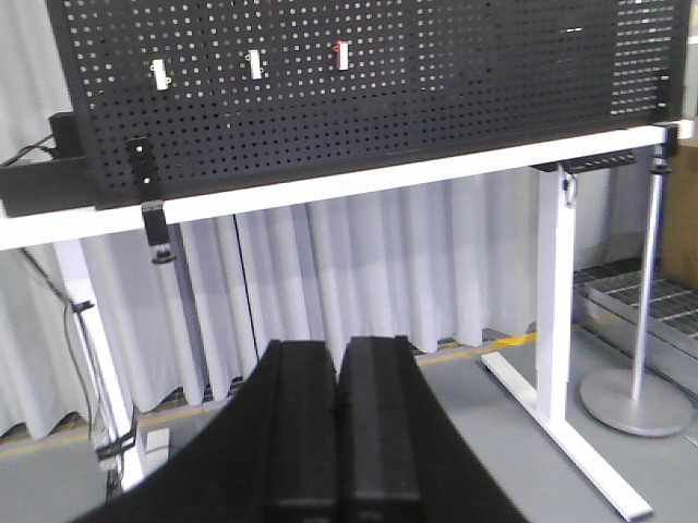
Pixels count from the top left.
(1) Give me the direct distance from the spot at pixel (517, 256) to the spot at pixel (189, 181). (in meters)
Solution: 1.307 m
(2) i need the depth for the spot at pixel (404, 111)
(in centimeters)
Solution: 82.4 cm
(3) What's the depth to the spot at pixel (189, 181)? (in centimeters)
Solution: 78.1 cm
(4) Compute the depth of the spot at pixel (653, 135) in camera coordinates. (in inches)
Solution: 36.2 in
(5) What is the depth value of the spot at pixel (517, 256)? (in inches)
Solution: 70.6 in
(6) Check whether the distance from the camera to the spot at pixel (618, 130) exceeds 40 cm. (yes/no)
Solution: yes
